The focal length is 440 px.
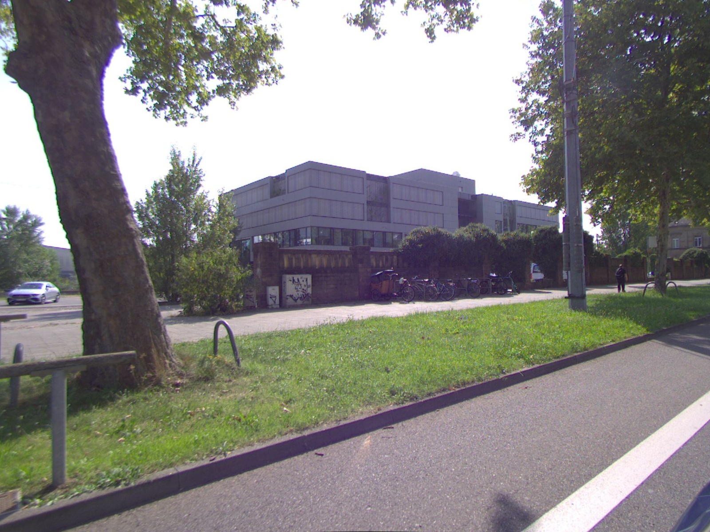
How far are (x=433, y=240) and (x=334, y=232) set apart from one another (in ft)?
138

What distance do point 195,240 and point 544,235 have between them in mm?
23862

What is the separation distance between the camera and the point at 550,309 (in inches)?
508

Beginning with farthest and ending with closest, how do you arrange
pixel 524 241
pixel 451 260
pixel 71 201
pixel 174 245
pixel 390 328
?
pixel 524 241
pixel 174 245
pixel 451 260
pixel 390 328
pixel 71 201

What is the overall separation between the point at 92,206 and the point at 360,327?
5.76 meters

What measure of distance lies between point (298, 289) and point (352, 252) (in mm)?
3547

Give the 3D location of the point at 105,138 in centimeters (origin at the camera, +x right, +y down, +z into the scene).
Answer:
(-288, -142, 519)

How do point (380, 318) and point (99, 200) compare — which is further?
point (380, 318)

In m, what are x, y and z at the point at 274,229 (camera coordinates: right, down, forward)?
(-12.10, -5.31, 66.56)

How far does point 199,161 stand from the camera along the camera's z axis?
1091 inches

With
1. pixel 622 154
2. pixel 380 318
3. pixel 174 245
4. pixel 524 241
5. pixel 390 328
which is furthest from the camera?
pixel 524 241

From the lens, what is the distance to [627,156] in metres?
15.7

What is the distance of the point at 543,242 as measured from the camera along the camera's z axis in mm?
32411

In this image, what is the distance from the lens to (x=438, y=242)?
22393 mm

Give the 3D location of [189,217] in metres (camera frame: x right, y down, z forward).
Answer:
(-10.13, -2.86, 27.43)

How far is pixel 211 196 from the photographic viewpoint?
2871 cm

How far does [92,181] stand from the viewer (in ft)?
16.5

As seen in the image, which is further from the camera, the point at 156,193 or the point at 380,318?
the point at 156,193

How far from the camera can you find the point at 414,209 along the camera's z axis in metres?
71.8

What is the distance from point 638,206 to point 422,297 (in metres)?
28.2

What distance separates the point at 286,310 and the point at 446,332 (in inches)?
283

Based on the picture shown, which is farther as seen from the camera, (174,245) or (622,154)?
(174,245)

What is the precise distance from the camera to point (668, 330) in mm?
9484
